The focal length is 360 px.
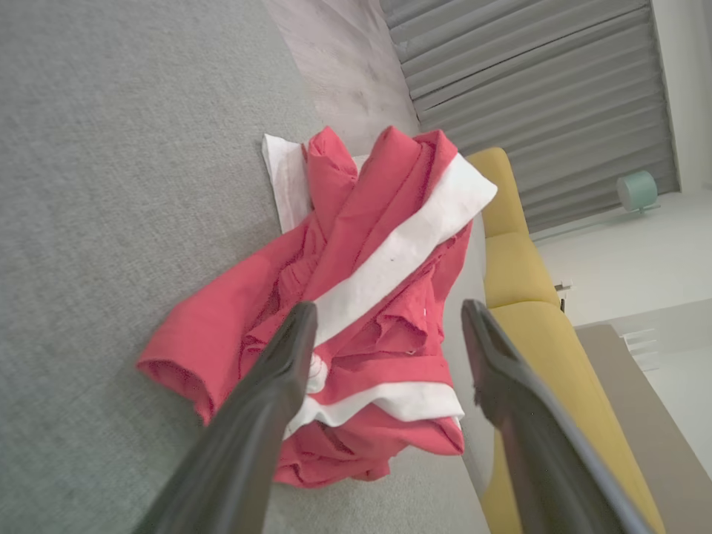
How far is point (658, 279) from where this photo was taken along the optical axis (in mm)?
1850

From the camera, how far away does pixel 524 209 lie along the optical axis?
340.8 centimetres

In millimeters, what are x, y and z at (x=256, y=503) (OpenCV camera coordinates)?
(-18, 43, 65)

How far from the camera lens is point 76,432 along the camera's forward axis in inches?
4.57

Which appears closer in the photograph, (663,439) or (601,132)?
(663,439)

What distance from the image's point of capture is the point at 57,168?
0.137 m

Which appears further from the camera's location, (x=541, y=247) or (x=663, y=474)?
(x=541, y=247)

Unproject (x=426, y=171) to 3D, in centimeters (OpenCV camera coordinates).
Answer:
(3.7, -4.9, 18.6)

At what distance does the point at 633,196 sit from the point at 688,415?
75.06 inches

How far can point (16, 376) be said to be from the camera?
0.109 m

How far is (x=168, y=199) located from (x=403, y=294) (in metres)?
0.121

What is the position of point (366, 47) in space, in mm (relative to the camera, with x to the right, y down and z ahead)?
(70, -1359, 2283)

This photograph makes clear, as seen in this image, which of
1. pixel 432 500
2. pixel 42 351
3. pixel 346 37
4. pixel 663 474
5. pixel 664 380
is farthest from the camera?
pixel 346 37

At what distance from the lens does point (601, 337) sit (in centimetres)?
164.4

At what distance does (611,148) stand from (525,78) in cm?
98.2

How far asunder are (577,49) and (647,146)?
103.4cm

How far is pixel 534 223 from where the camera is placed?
11.235 feet

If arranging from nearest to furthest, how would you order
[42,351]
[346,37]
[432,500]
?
1. [42,351]
2. [432,500]
3. [346,37]

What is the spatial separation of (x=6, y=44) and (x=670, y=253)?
9.315ft

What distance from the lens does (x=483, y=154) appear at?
8.910 ft

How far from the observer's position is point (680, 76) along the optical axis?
2.677 metres

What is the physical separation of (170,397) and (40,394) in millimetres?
42

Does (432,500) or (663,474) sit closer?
(432,500)
